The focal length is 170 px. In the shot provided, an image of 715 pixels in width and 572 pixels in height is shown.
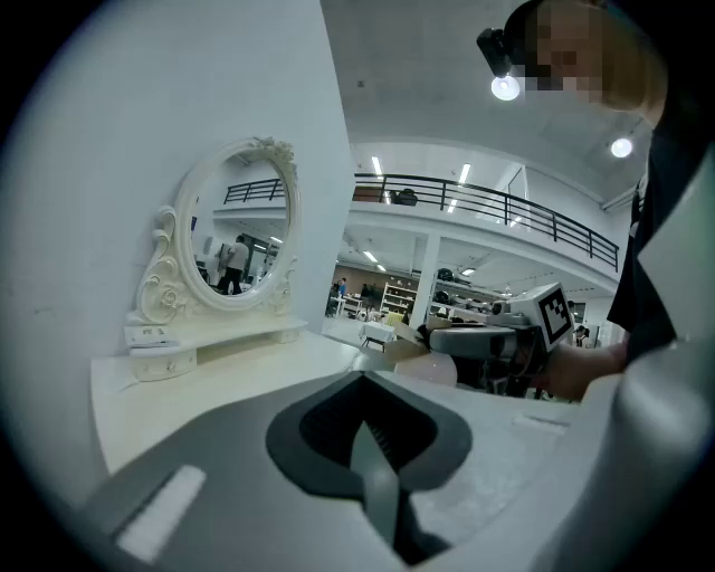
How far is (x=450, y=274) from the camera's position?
2.733 metres

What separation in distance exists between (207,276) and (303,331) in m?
0.623

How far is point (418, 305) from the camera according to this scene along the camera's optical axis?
2.876 meters

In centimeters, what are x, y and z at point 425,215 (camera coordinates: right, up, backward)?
(117.8, 128.2, -275.7)

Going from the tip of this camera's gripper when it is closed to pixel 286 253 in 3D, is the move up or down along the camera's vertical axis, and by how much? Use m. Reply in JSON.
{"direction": "up", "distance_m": 0.220}

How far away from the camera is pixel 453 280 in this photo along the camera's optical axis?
2807 mm

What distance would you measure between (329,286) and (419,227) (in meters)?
2.243

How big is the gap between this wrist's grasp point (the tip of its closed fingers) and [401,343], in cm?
8.5

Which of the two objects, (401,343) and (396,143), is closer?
(401,343)

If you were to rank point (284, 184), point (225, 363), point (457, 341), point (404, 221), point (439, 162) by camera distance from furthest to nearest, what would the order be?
point (439, 162) → point (404, 221) → point (284, 184) → point (225, 363) → point (457, 341)

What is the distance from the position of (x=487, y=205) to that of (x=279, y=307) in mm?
4270

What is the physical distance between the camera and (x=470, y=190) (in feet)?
9.879

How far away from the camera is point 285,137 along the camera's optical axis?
0.532 meters

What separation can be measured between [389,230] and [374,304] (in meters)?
3.174

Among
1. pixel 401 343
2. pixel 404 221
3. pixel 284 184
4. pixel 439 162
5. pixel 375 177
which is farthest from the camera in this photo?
pixel 439 162

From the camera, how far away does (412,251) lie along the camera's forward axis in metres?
4.298

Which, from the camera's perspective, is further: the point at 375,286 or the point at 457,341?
the point at 375,286

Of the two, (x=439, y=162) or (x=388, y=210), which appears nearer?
(x=388, y=210)

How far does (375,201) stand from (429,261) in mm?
1699

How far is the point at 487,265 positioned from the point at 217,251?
4.745m

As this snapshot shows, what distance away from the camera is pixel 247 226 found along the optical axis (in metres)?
0.577

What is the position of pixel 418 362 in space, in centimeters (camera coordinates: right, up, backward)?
(6.6, -8.4, -17.3)

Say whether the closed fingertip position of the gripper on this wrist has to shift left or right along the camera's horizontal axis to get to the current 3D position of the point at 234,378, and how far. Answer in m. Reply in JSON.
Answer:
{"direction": "left", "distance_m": 0.370}

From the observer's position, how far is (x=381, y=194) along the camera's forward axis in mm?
3276

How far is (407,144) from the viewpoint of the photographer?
348.6 centimetres

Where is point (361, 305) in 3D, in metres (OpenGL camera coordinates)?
(0.091, -0.664, -5.943)

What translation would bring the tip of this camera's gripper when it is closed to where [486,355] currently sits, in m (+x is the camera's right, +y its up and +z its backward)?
(0.130, -0.021, -0.039)
